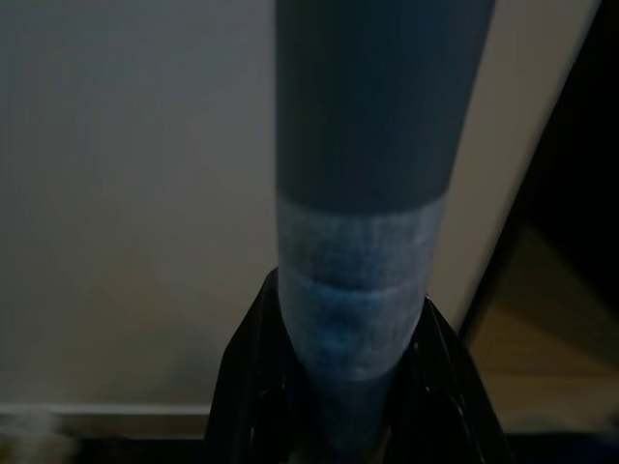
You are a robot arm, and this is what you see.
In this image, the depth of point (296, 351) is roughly 7 cm.
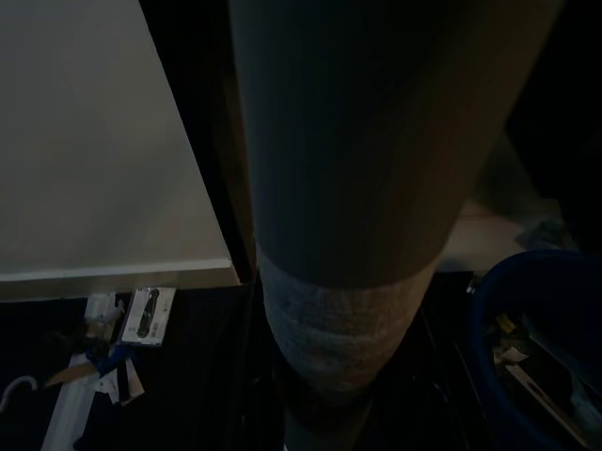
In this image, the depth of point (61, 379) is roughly 72 cm.
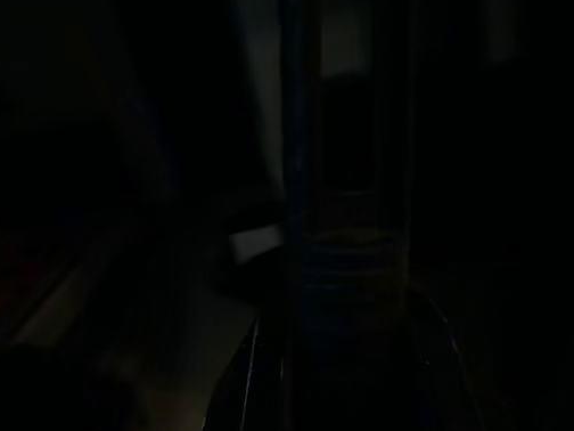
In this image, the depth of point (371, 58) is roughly 7 cm.
